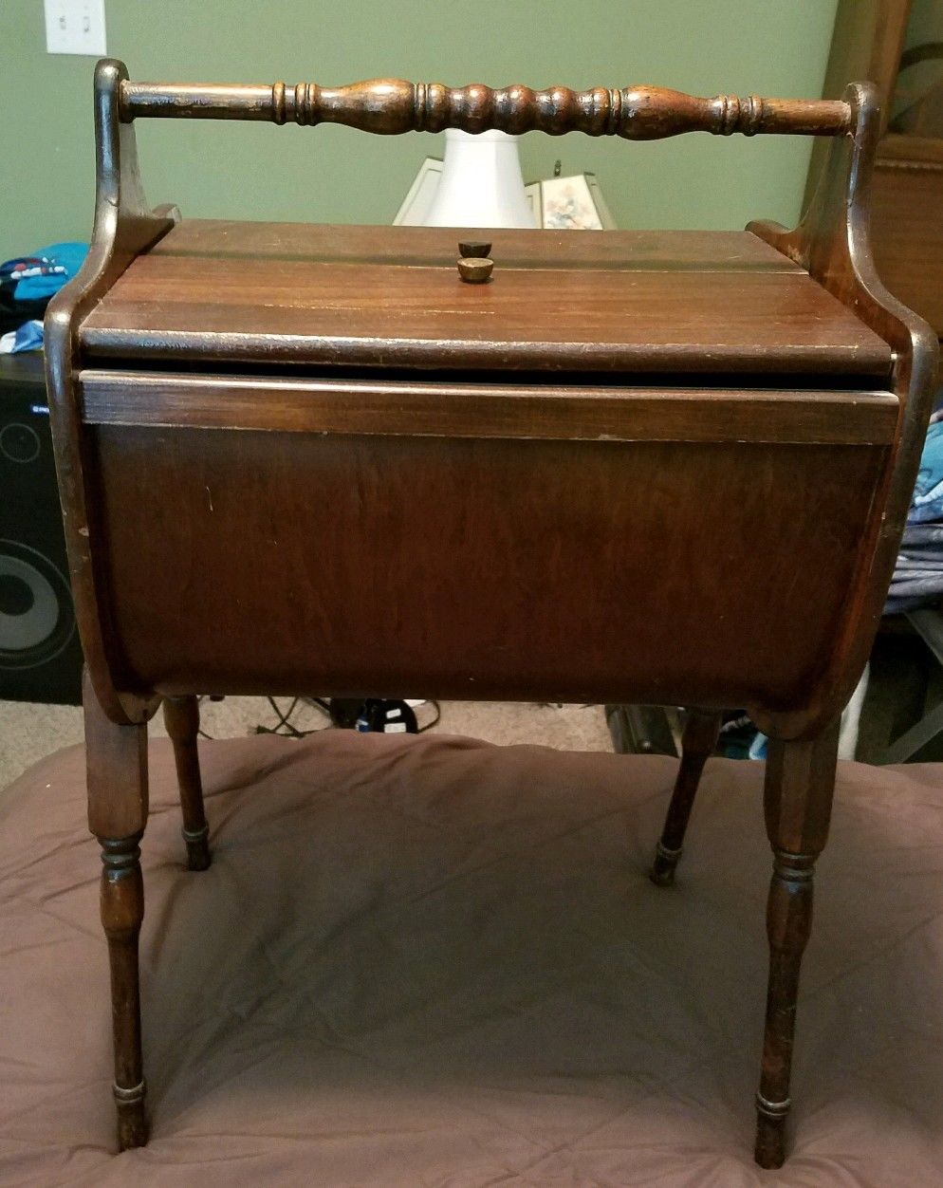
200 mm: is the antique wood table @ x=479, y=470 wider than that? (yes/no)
yes

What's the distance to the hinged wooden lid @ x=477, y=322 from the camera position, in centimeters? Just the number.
85.4

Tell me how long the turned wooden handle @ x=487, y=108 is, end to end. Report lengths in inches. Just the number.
15.0

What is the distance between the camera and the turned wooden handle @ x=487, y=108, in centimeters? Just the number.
88.9

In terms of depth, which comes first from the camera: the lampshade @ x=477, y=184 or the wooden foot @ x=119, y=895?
wooden foot

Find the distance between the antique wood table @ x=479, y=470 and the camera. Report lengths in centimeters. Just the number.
84.1

